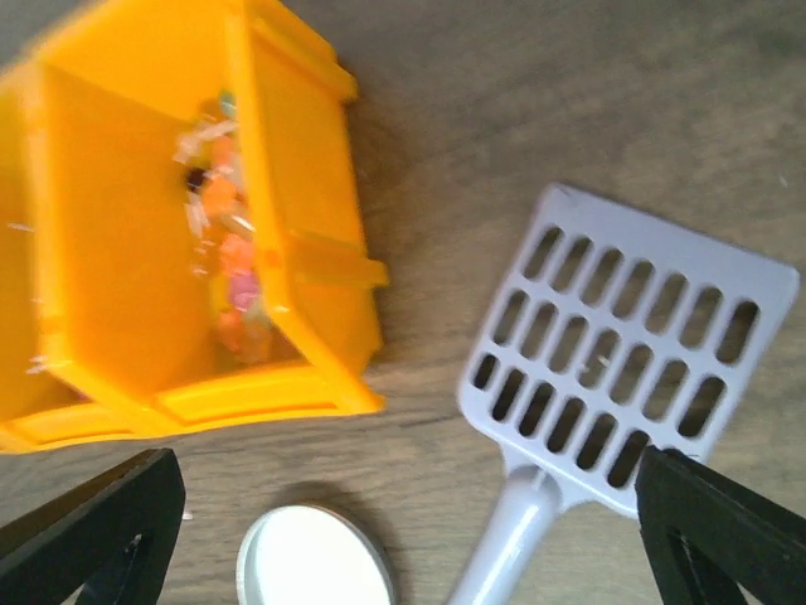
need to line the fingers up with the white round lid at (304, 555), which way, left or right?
left
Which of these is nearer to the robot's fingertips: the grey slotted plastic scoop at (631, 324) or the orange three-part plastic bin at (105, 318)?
grey slotted plastic scoop
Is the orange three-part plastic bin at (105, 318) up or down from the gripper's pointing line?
down
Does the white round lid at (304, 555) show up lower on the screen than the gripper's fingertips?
yes
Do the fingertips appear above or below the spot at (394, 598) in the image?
above
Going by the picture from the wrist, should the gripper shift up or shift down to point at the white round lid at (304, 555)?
down
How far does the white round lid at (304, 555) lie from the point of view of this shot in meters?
0.238
